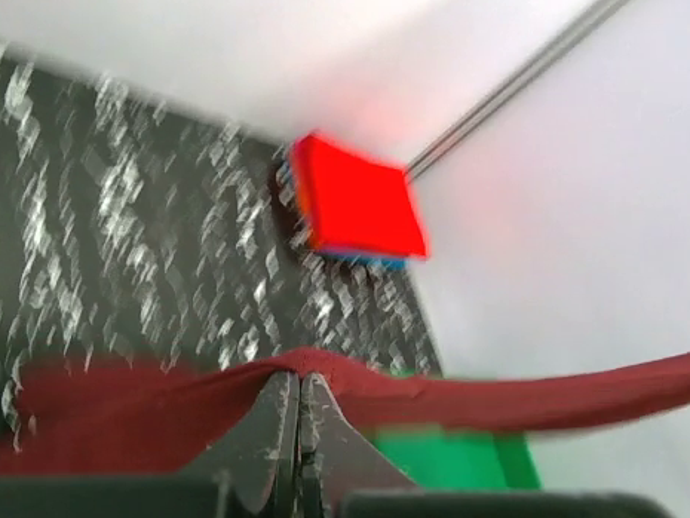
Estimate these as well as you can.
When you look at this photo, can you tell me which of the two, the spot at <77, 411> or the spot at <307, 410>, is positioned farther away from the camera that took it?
spot at <77, 411>
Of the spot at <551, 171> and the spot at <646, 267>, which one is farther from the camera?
spot at <551, 171>
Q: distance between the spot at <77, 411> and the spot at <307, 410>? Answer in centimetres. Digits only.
57.6
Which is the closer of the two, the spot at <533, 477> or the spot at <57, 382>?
spot at <57, 382>
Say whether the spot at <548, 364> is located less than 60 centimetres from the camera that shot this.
No
